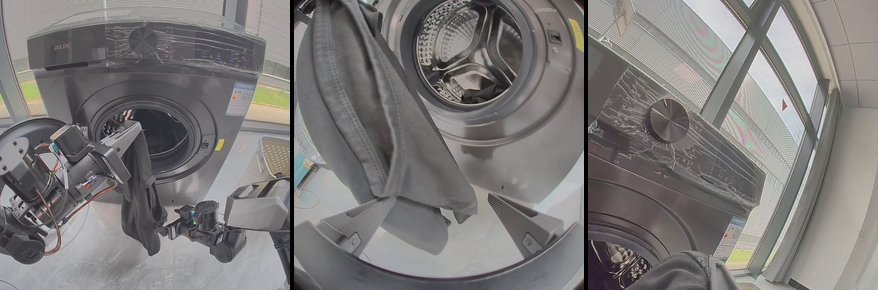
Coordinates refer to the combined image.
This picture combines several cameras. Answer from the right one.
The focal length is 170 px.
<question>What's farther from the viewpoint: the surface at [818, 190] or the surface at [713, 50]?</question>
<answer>The surface at [818, 190].</answer>
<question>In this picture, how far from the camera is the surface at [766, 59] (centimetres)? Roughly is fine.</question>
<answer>~150 cm.</answer>
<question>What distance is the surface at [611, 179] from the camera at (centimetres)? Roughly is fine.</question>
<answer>~17 cm.</answer>
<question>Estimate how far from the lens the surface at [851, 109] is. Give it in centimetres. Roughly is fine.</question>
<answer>~253 cm.</answer>
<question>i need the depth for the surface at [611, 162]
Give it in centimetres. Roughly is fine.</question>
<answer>~17 cm.</answer>
